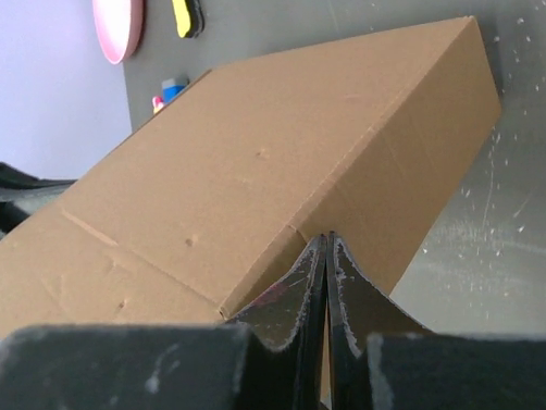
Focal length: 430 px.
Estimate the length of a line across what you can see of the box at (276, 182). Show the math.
True span ≈ 29.8 cm
Edge pixels: (8, 235), (482, 143)
Span in the image = √((482 - 8)² + (235 - 143)²) = 483 px
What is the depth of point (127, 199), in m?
0.230
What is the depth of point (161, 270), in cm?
16.3
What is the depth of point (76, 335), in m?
0.033
